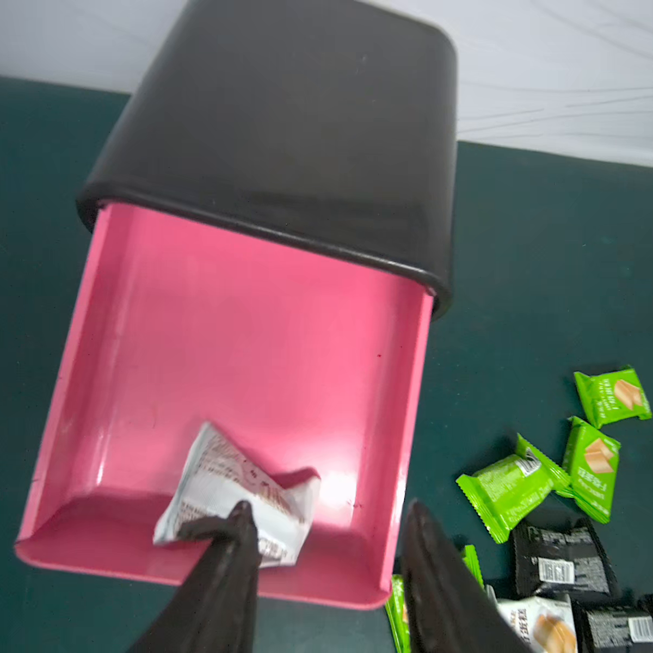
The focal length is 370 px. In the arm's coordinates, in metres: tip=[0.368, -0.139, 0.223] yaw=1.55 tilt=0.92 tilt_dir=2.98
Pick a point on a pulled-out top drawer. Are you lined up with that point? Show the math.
Pulled-out top drawer: at (240, 338)
Spot straight below the gripper: (298, 512)
Error right in the image ≈ -0.036 m
Error up in the image ≈ 0.082 m
Image right, in the arm's axes = (cos(yaw), sin(yaw)) = (cos(1.55), sin(1.55)) = (0.021, 1.000)
Image up, in the arm's axes = (-sin(yaw), cos(yaw)) = (-1.000, 0.021)
Move = error right · image right + error up · image up = -0.036 · (0.021, 1.000) + 0.082 · (-1.000, 0.021) = (-0.083, -0.034) m
New position = tip + move = (0.368, -0.139) + (-0.083, -0.034) = (0.285, -0.173) m
Distance to move = √((-0.083)² + (-0.034)²) = 0.090 m
Lined up (within 0.02 m)? 0.090 ≥ 0.02, so no
